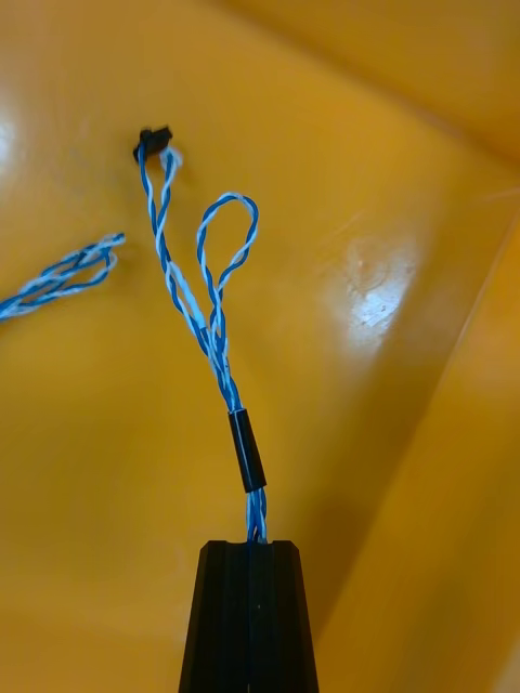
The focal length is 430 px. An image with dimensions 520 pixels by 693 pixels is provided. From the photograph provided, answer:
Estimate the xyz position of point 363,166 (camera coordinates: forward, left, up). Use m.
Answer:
(0.148, -0.039, 0.063)

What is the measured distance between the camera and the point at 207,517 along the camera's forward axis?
6.26 inches

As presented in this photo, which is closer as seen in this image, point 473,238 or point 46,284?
point 46,284

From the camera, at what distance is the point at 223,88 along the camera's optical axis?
0.14m

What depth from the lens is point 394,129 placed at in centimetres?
14.8

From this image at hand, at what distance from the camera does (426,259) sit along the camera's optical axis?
0.516 feet

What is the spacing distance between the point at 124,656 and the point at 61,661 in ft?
0.07

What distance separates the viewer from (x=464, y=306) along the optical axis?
0.532 ft

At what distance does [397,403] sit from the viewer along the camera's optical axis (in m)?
0.16

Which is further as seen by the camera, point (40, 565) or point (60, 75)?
point (40, 565)

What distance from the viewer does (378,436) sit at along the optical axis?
165mm

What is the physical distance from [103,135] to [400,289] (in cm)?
11.4

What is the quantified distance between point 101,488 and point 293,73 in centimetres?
15.6

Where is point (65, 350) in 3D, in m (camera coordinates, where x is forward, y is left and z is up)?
(0.142, 0.061, -0.001)

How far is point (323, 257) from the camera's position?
15.1cm

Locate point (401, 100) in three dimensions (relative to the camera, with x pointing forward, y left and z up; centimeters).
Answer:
(14.5, -5.2, 8.4)

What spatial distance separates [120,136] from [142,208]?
0.02 meters

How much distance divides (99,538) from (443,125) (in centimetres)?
19.2

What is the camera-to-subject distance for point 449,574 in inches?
5.21

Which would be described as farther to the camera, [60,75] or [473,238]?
[473,238]
